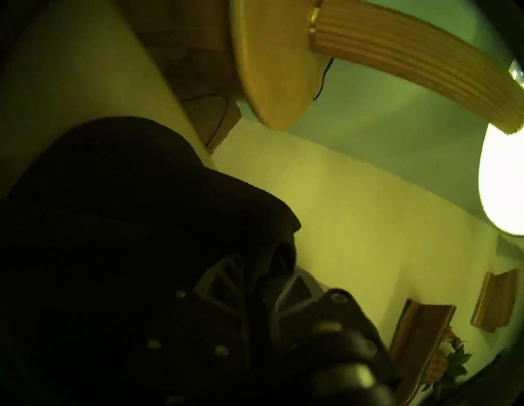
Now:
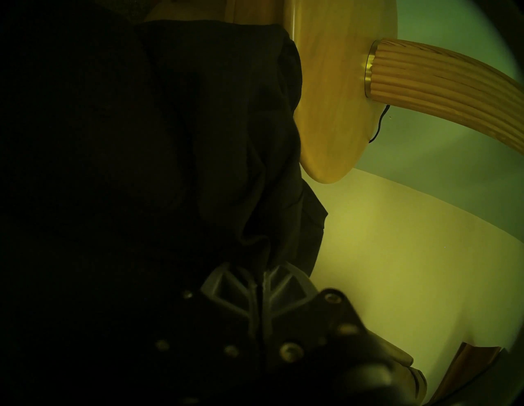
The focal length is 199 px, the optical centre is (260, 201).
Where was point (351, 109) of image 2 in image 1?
[296, 55]
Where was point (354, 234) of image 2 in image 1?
[300, 199]
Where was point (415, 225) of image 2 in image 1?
[355, 191]
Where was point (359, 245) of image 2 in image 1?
[305, 209]
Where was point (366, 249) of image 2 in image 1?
[311, 213]
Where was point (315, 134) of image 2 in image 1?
[259, 66]
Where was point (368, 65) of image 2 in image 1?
[313, 17]
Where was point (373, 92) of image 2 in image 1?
[317, 42]
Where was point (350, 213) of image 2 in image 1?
[296, 180]
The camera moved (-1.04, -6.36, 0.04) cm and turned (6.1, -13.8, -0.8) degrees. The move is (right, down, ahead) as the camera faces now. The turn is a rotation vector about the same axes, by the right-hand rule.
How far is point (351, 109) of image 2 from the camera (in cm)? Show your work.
Match in image 1: (296, 55)
Lens distortion: too large to triangulate
Estimated depth ~ 32.1 cm
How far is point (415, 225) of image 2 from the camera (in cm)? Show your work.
Match in image 1: (355, 191)
Lens distortion: too large to triangulate
Estimated depth ~ 90.6 cm
